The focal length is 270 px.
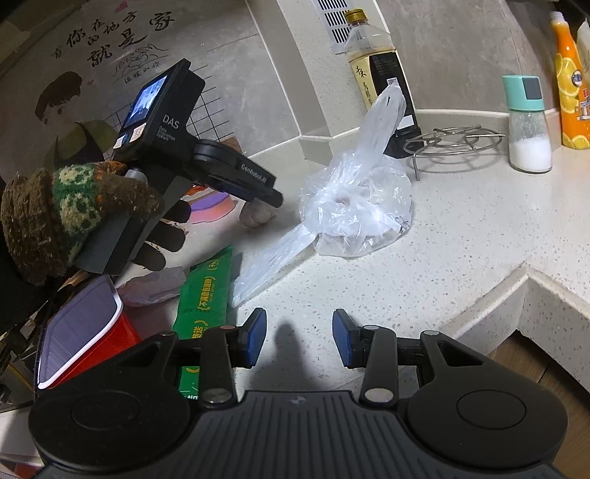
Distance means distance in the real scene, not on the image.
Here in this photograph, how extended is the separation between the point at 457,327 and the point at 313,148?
1.628 ft

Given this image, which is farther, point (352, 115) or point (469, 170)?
point (352, 115)

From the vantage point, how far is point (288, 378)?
0.147 m

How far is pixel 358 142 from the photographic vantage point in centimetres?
24.7

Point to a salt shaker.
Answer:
(529, 125)

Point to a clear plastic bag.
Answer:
(356, 205)

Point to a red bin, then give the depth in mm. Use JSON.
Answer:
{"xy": [84, 332], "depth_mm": 201}

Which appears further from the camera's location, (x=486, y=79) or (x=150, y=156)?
(x=486, y=79)

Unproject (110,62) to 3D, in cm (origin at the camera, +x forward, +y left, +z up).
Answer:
(42.8, 44.6, 44.2)

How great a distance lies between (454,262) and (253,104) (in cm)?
57.0

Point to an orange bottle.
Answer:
(569, 91)

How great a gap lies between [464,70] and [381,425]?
1.548ft

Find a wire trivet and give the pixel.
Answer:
(454, 141)

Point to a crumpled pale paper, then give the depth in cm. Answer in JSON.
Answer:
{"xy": [155, 285], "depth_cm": 26.8}

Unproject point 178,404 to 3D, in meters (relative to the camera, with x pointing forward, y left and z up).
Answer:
(0.050, 0.026, -0.035)

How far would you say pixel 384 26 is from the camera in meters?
0.387

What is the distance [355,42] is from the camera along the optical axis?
344mm

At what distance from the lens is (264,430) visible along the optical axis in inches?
1.80

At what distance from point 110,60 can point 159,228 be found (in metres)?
0.573

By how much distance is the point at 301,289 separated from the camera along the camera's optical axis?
0.219m

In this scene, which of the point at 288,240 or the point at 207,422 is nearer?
the point at 207,422

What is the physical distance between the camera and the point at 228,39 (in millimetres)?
493

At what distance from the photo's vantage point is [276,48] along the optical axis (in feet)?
1.563
